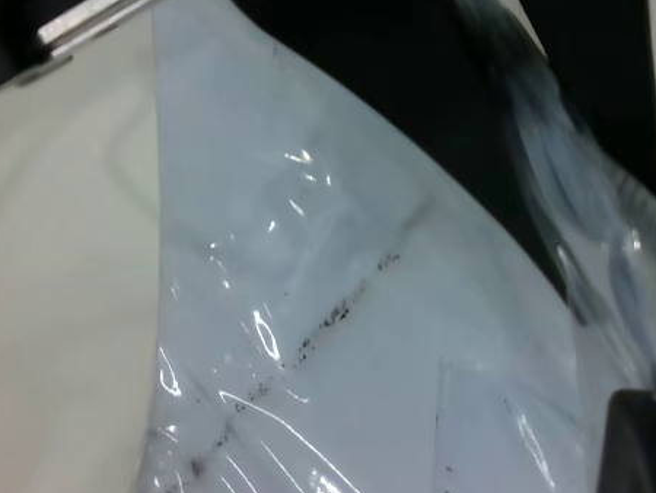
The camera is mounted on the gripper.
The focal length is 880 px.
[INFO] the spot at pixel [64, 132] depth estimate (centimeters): 36.3
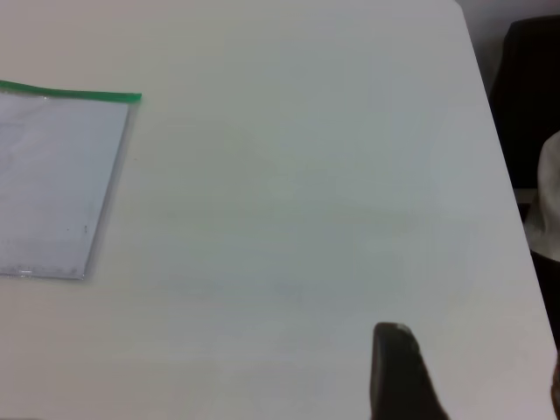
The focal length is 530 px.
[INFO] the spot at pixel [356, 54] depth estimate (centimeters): 68.0
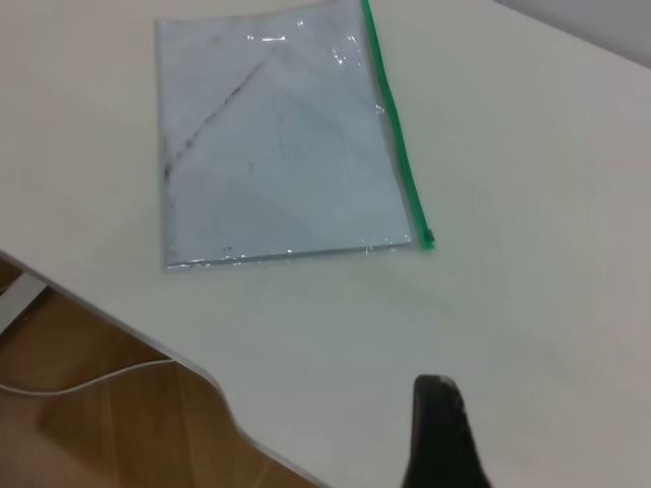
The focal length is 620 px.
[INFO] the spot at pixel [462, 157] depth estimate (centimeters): 61.6
